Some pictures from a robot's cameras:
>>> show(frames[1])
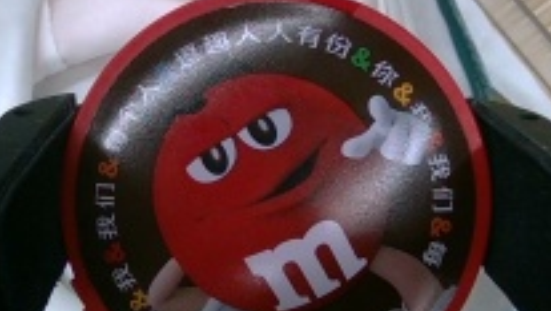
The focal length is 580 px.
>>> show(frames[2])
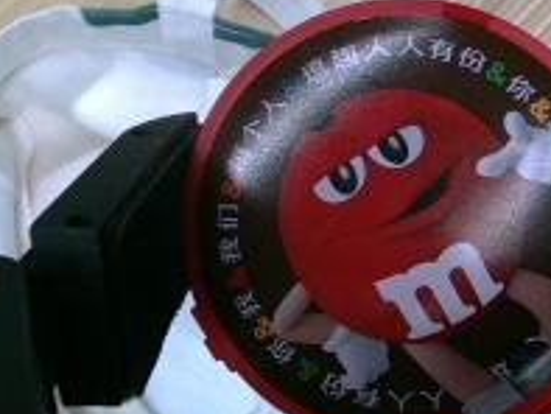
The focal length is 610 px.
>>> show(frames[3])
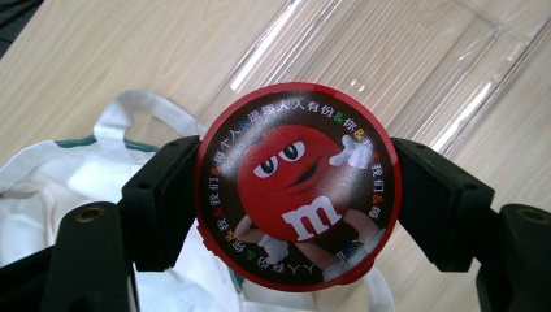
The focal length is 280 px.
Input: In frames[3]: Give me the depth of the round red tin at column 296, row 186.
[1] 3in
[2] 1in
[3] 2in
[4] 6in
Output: 1
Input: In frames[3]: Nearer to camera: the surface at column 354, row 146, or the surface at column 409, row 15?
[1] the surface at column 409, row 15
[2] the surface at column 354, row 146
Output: 2
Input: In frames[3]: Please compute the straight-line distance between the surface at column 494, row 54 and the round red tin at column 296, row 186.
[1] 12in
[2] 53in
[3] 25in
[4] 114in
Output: 1
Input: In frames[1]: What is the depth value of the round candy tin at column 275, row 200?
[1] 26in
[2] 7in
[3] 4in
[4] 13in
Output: 3
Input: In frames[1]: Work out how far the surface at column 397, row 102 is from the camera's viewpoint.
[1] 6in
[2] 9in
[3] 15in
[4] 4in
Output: 4
